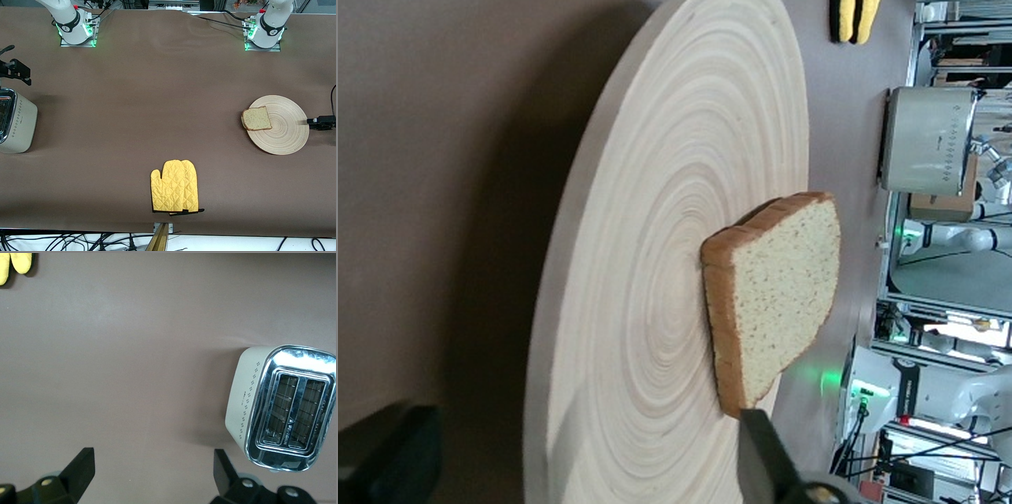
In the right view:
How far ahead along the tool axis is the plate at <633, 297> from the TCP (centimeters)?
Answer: 6.6 centimeters
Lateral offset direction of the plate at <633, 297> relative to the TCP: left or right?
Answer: right
